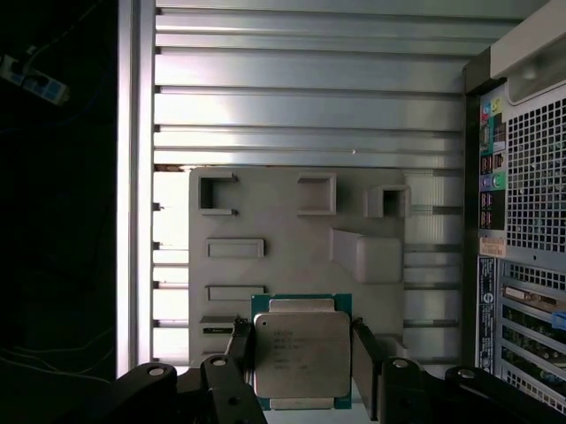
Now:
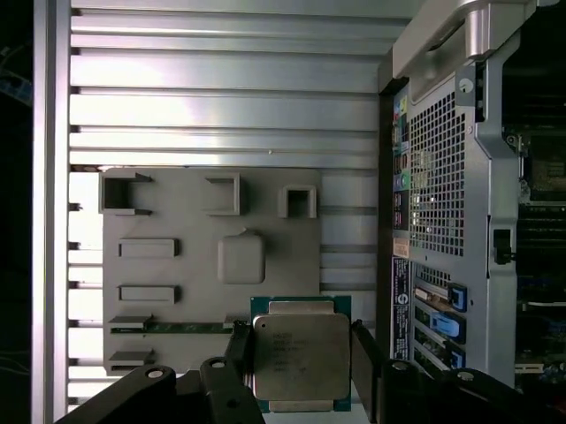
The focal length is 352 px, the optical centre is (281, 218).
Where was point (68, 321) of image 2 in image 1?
[152, 321]
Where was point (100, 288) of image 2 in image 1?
[185, 288]
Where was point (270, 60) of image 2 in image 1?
[353, 60]
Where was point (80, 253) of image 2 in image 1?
[162, 253]
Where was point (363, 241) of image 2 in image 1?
[447, 240]
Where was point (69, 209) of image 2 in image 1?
[153, 209]
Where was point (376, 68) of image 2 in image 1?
[462, 68]
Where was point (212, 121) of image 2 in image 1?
[294, 120]
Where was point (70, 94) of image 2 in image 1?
[154, 94]
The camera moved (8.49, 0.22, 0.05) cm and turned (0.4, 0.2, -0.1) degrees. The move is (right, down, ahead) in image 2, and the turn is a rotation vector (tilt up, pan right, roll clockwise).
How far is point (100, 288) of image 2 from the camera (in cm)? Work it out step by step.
Same point in image 1: (185, 288)
Lens distortion: small
With the camera's turn undone = (185, 288) rotated by (-0.4, -0.2, 0.1) degrees = (183, 290)
Parallax in x = 183 − 100 = 83 px
Pixels from centre = 183 − 281 = -98 px
Depth = (focal length × move right − pixels from centre × move ahead) ÷ parallax = (352 × 8.49 − (-98) × 0.05) ÷ 83 = (2988.48 − (-4.9)) ÷ 83 = 2993.38 ÷ 83 = 36.1 cm
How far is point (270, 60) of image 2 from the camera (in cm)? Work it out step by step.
Same point in image 1: (353, 60)
Lens distortion: small
With the camera's turn undone = (353, 60) rotated by (-0.4, -0.2, 0.1) degrees = (352, 63)
Parallax in x = 352 − 270 = 82 px
Pixels from centre = 352 − 281 = 71 px
Depth = (focal length × move right − pixels from centre × move ahead) ÷ parallax = (352 × 8.49 − 71 × 0.05) ÷ 82 = (2988.48 − 3.55) ÷ 82 = 2984.93 ÷ 82 = 36.4 cm
